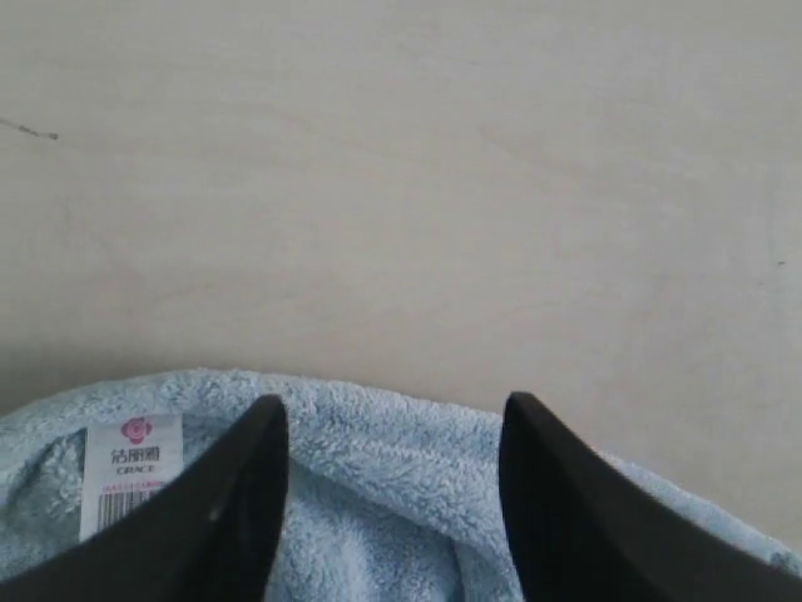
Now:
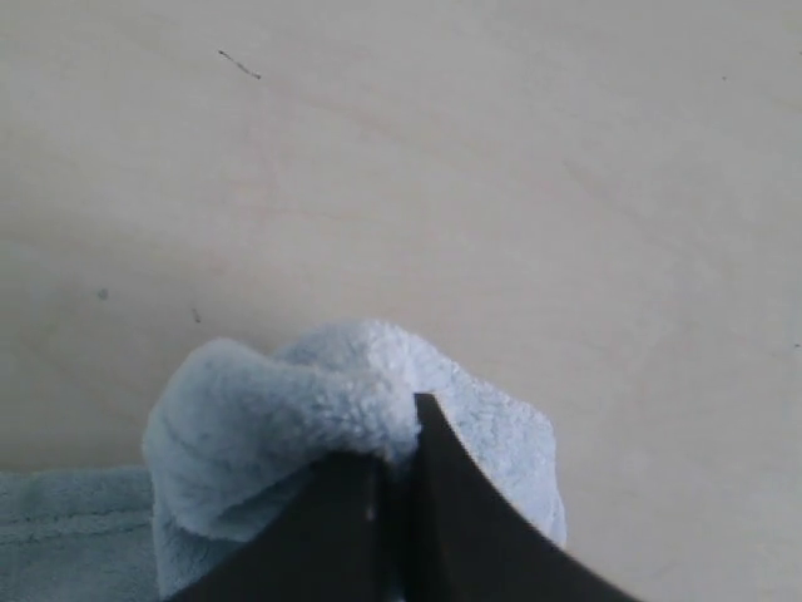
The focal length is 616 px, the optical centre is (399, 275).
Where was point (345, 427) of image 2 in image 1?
moved
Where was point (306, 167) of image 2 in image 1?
[157, 230]
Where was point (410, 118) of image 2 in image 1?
[272, 124]
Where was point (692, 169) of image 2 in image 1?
[635, 91]
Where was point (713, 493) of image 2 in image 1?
[712, 456]
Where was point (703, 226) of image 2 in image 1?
[658, 160]
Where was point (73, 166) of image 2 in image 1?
out of view
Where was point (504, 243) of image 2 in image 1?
[430, 252]
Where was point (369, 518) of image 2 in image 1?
on the gripper
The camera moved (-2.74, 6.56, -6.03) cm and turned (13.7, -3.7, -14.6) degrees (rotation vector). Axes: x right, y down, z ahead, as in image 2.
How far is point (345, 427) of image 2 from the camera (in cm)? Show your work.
In image 1: it moved, so can't triangulate
Depth ≈ 9.8 cm
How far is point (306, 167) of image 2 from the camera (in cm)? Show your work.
In image 1: (157, 230)
Lens distortion: small
With the camera's turn undone = (157, 230) rotated by (-13.7, 3.7, 14.6) degrees = (202, 322)
Shift in y = 322 - 167 = 155 px
Pixels from centre = 322 - 275 = 47 px
Depth = (focal length * move down - pixels from centre * move ahead) / shift = (616 * 6.56 - 47 * (-6.03)) / 155 = (4040.96 - (-283.41)) / 155 = 4324.37 / 155 = 27.9 cm
